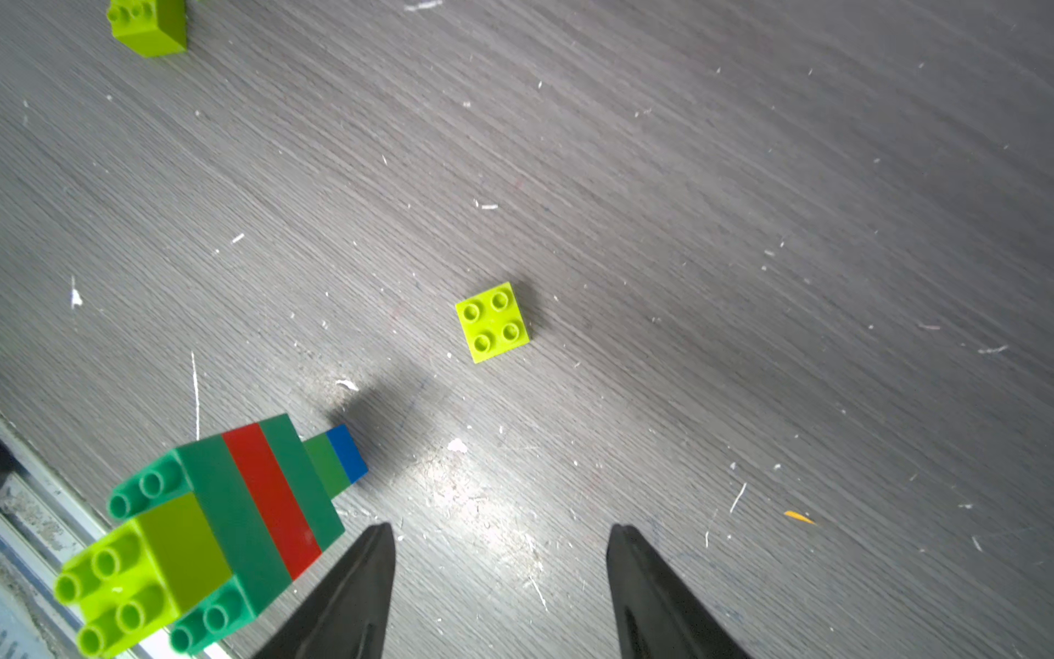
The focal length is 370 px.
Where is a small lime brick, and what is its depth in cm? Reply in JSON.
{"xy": [494, 322], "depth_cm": 19.3}
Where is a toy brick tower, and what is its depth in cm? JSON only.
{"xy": [228, 524], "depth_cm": 13.2}
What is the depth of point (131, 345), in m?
0.25
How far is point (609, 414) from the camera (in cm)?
20.3
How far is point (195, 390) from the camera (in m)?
0.24
